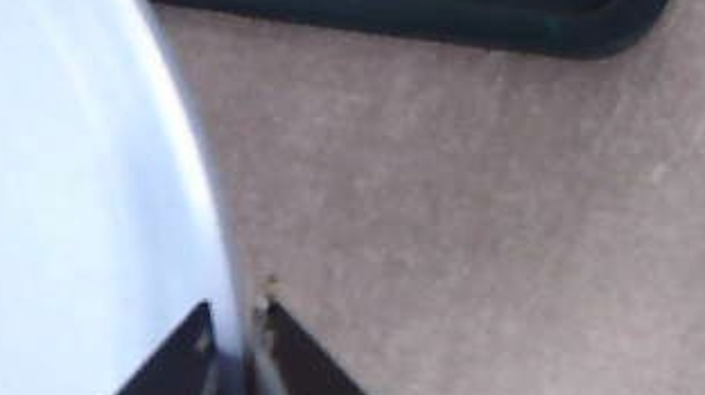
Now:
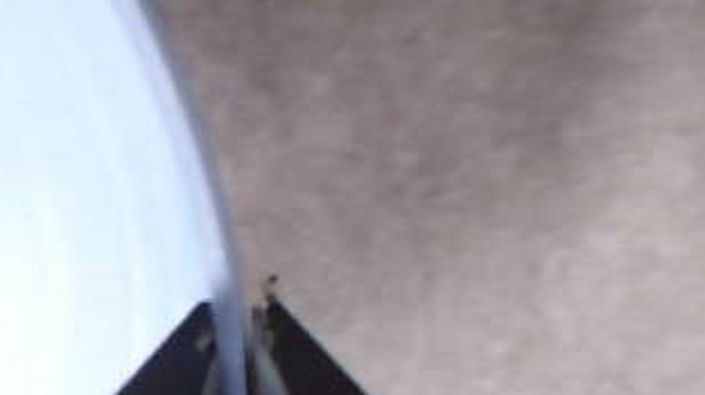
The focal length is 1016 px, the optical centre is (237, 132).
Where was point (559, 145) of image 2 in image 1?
[351, 192]
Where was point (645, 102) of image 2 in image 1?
[404, 167]
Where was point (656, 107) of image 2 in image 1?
[411, 170]
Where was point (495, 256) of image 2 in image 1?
[305, 265]
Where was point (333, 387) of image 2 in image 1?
on the gripper
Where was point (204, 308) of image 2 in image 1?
on the gripper
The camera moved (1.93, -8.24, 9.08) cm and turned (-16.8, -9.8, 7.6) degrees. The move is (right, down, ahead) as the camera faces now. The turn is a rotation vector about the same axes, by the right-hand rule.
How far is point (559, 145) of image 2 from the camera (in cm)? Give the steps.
Match in image 1: (351, 192)
Lens distortion: small
With the camera's turn undone = (351, 192) rotated by (16.8, 9.8, -7.6) degrees = (526, -143)
Shift in y = -143 - 145 = -288 px
Pixels from centre = -143 - 132 = -275 px
Depth = (focal length × move down - pixels from centre × move ahead) / shift = (1016 × (-8.24) - (-275) × 9.08) / (-288) = (-8371.84 - (-2497)) / (-288) = -5874.84 / (-288) = 20.4 cm
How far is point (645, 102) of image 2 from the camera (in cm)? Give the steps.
Match in image 1: (404, 167)
Lens distortion: small
With the camera's turn undone = (404, 167) rotated by (16.8, 9.8, -7.6) degrees = (583, -179)
Shift in y = -179 - 102 = -281 px
Pixels from centre = -179 - 132 = -311 px
Depth = (focal length × move down - pixels from centre × move ahead) / shift = (1016 × (-8.24) - (-311) × 9.08) / (-281) = (-8371.84 - (-2823.88)) / (-281) = -5547.96 / (-281) = 19.7 cm
